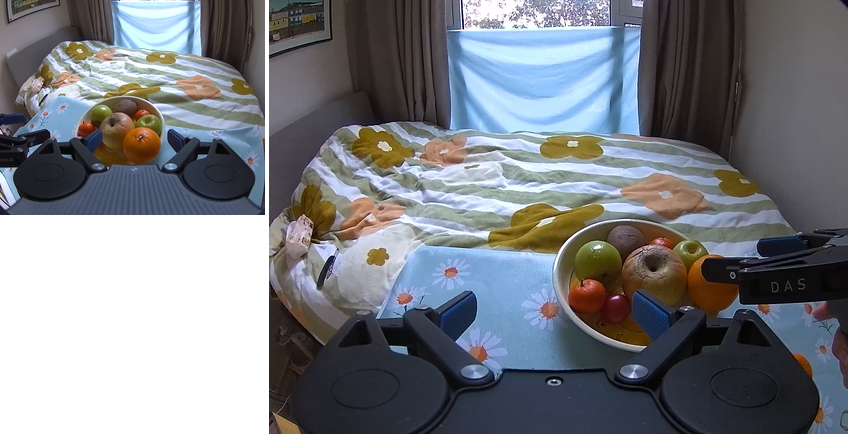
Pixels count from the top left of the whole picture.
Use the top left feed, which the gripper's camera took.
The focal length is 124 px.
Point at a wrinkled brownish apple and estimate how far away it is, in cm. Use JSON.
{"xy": [115, 130], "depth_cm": 20.9}
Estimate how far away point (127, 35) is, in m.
1.452
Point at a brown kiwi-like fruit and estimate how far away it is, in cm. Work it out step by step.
Location: (125, 105)
Edge pixels: (116, 104), (137, 111)
Size in pixels = sqrt((137 - 116)**2 + (111 - 104)**2) = 22 px
Real size ~ 5.1 cm
Depth = focal length * real size / size in pixels = 124 * 5.1 / 22 = 28.7 cm
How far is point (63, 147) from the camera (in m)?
0.078
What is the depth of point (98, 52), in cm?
125.7
